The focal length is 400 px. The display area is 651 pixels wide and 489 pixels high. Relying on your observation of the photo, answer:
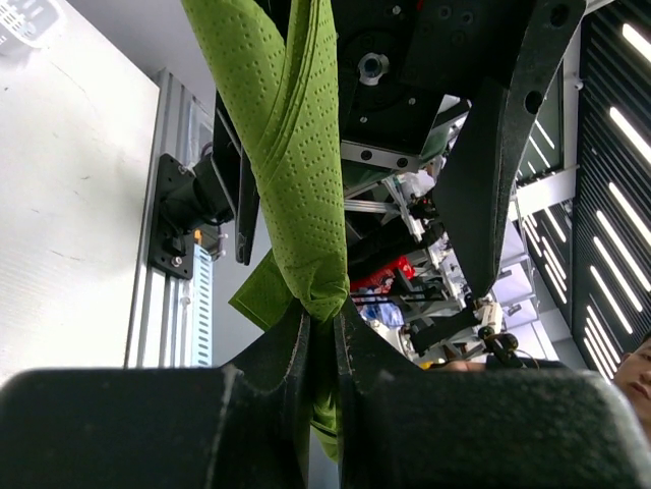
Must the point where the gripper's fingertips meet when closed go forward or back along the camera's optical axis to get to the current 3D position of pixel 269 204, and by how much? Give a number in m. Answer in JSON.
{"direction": "back", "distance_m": 0.045}

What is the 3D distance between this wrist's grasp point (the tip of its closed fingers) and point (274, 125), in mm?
72

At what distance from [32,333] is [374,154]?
1.102ft

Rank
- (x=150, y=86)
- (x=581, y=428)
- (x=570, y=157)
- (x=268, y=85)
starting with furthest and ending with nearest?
(x=570, y=157)
(x=150, y=86)
(x=268, y=85)
(x=581, y=428)

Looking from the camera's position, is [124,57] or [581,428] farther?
[124,57]

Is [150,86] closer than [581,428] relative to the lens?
No

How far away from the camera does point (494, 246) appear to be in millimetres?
157

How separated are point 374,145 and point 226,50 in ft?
0.440

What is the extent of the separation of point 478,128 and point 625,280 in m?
4.707

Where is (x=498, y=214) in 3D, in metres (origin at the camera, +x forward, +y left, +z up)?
(0.157, -0.068, 0.014)

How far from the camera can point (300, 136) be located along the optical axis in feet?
0.324

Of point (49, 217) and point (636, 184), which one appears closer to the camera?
point (49, 217)

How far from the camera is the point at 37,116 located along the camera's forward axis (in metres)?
0.433

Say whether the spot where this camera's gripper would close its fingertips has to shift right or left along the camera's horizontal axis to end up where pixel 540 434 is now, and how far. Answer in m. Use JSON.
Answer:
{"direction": "right", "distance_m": 0.018}

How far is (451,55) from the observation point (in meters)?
0.180

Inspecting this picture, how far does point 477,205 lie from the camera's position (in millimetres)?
167

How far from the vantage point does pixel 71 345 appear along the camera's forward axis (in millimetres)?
372

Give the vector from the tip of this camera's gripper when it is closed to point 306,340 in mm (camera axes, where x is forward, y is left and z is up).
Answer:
(-53, 3, -5)

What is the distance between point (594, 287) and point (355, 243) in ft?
8.832

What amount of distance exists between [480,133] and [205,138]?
2.224 feet

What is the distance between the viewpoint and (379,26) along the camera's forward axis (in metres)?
0.183

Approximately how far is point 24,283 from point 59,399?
0.409m

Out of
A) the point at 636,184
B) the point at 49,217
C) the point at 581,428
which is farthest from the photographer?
the point at 636,184

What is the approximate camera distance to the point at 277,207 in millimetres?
104

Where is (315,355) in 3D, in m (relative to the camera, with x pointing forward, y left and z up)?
(0.111, 0.003, -0.029)

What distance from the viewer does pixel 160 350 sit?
0.463m

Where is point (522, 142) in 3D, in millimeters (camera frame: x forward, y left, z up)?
(163, -80, 45)
